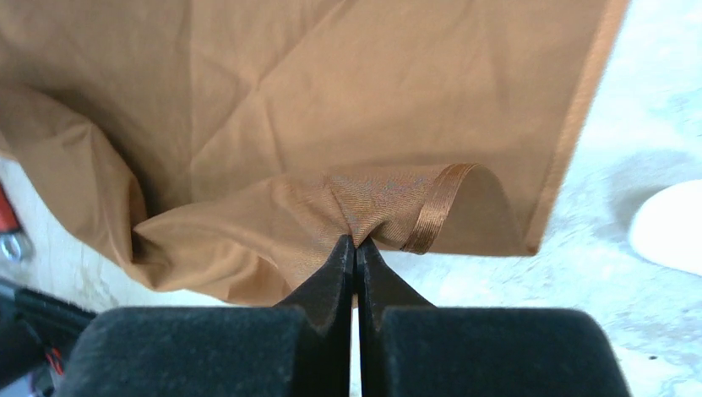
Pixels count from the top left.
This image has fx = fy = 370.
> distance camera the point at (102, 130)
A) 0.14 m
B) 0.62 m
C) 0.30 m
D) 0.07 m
C
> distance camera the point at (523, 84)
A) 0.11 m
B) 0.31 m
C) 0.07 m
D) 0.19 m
D
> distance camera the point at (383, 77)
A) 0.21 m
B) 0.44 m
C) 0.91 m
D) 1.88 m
A
